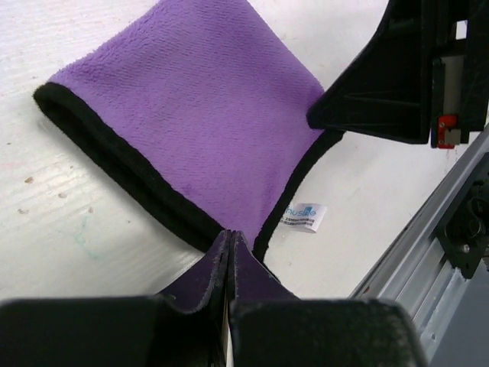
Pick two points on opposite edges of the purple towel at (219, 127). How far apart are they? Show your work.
Real size ~ 14.5 cm
Edge pixels: (120, 33), (291, 196)
Apparent size = sqrt((291 - 120)**2 + (196 - 33)**2) = 236 px
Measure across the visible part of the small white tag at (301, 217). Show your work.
Real size ~ 2.2 cm
Edge pixels: (297, 229), (308, 203)
Apparent size = sqrt((308 - 297)**2 + (229 - 203)**2) = 28 px
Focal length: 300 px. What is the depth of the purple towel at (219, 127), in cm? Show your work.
Distance from the camera = focal length * real size / apparent size = 300 * 14.5 / 236 = 18.4 cm
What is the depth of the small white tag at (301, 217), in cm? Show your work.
Distance from the camera = focal length * real size / apparent size = 300 * 2.2 / 28 = 23.6 cm
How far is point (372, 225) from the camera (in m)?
0.274
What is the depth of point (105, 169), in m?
0.162
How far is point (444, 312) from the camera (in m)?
0.298
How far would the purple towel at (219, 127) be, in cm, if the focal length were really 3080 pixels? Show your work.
Distance from the camera = focal length * real size / apparent size = 3080 * 14.5 / 236 = 189.2 cm
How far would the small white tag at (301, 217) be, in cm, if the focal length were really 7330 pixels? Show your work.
Distance from the camera = focal length * real size / apparent size = 7330 * 2.2 / 28 = 575.9 cm
